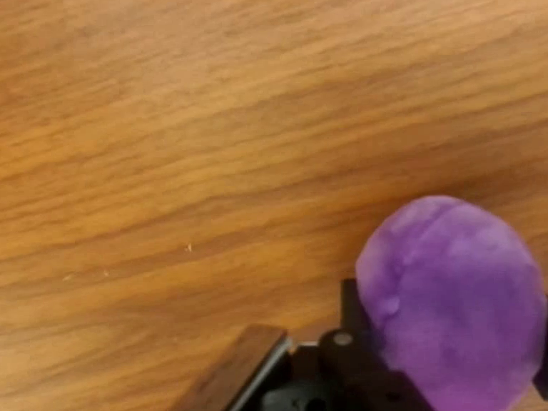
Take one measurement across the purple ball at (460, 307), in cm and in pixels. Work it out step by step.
True size ≈ 6.0 cm
Endpoints: (379, 227), (532, 378)
Apparent size = √((532 - 379)² + (378 - 227)²) = 215 px
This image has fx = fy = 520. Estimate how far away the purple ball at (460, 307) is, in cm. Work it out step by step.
Depth = focal length · true size / apparent size = 520 · 6.0 / 215 = 14.5 cm
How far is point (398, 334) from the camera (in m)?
0.14
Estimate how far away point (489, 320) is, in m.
0.14
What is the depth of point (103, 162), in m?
0.19
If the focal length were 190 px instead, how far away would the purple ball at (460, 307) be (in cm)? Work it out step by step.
Depth = focal length · true size / apparent size = 190 · 6.0 / 215 = 5.3 cm
